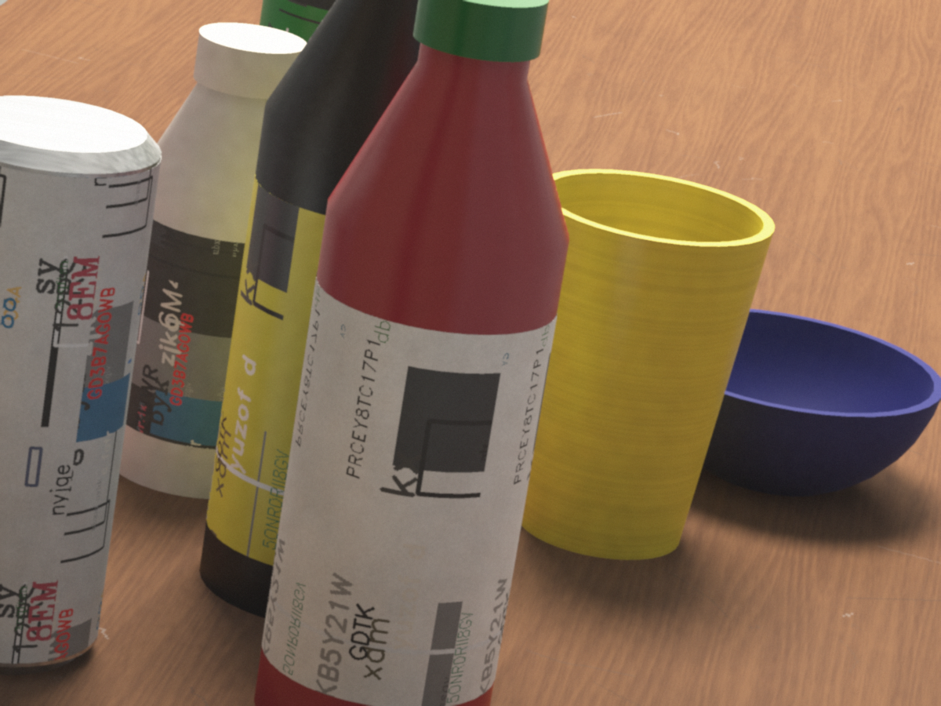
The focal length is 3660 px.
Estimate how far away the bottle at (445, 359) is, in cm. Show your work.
Physical size ≈ 5.7 cm
Endpoints: (307, 338), (546, 375)
Size in pixels = √((546 − 307)² + (375 − 338)²) = 242 px
Depth = focal length × physical size ÷ size in pixels = 3660 × 5.7 ÷ 242 = 86.2 cm
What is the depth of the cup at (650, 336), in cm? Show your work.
Physical size ≈ 11.1 cm
Endpoints: (631, 559), (665, 177)
Size in pixels = √((665 − 631)² + (559 − 177)²) = 384 px
Depth = focal length × physical size ÷ size in pixels = 3660 × 11.1 ÷ 384 = 105.8 cm
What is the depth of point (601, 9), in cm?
168.5
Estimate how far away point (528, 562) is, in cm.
101.9
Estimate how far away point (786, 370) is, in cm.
115.3
